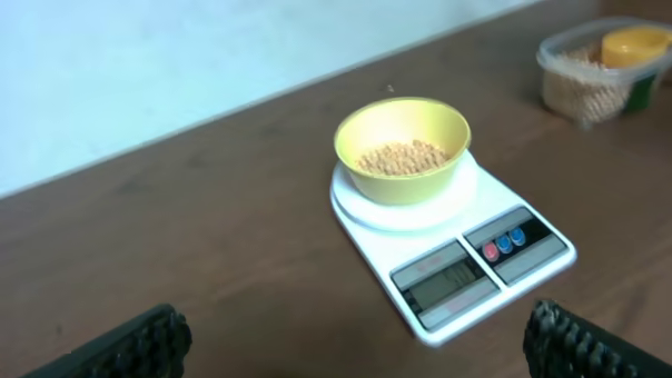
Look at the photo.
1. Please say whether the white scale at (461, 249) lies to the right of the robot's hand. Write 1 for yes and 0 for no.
1
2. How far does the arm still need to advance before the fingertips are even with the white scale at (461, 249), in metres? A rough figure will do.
About 0.18m, forward only.
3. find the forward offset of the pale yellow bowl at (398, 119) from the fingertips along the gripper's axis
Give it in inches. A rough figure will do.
Something like 12in.
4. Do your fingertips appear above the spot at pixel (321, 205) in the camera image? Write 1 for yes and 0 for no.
0.
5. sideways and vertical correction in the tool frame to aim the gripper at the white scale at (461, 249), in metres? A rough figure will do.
Move 0.09m to the right and 0.10m down.
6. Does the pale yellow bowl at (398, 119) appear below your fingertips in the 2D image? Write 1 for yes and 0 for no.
0.
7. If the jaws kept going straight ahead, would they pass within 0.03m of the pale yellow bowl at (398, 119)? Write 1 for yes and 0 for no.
0
